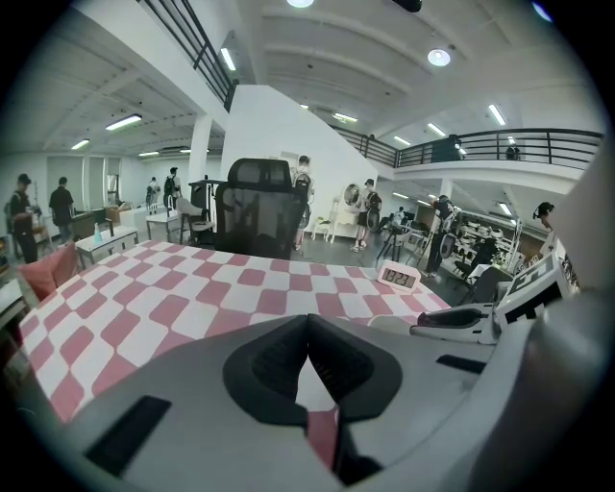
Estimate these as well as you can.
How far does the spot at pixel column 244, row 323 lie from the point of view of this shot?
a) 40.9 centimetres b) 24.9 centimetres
b

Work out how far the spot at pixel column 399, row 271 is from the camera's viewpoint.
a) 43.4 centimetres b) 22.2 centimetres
a

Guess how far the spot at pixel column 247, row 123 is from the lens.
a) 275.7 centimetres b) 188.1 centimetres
a

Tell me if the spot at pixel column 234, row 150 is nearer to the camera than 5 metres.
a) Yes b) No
a

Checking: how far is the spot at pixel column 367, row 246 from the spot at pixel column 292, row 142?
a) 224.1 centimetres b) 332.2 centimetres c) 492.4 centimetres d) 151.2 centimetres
b

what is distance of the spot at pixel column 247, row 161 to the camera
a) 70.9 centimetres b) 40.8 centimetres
a

